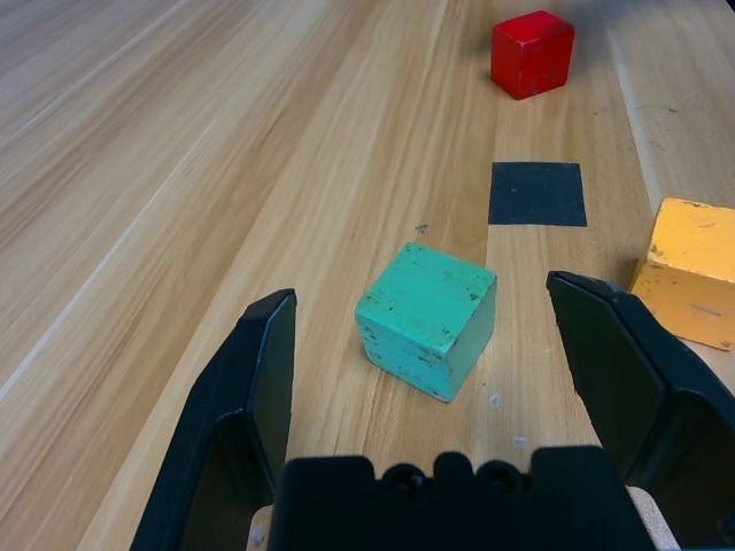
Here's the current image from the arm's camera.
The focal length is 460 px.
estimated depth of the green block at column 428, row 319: 17.1 cm
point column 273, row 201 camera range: 29.1 cm
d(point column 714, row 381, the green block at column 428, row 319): 10.2 cm
